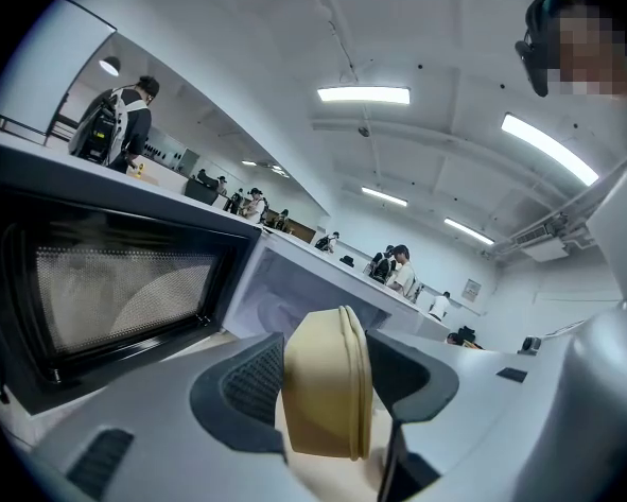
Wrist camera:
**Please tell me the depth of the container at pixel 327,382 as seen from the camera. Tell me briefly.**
Estimated at 0.07 meters.

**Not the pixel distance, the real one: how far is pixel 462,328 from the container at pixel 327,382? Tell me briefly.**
Best guess: 5.68 meters.

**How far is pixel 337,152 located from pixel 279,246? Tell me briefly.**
Looks like 4.29 meters.

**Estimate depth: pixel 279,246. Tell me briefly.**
Its depth is about 0.29 meters.

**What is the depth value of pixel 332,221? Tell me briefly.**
The depth is 5.27 meters.

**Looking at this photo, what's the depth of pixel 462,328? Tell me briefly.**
I'd say 3.23 meters.

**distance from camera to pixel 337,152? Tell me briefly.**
Roughly 3.70 meters from the viewpoint.

